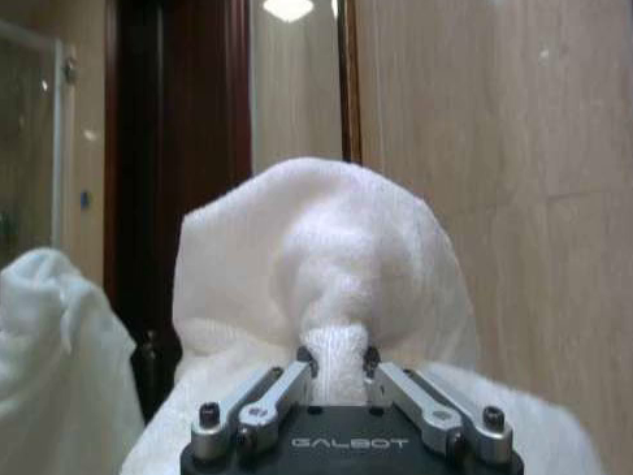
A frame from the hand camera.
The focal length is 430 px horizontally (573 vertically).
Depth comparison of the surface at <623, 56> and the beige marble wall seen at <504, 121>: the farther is the beige marble wall seen at <504, 121>.
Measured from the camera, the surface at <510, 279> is 62cm away.
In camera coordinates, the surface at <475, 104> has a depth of 67cm.
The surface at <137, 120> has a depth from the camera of 144cm.
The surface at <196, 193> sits 123cm from the camera.
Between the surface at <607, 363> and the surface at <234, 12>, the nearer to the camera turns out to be the surface at <607, 363>.
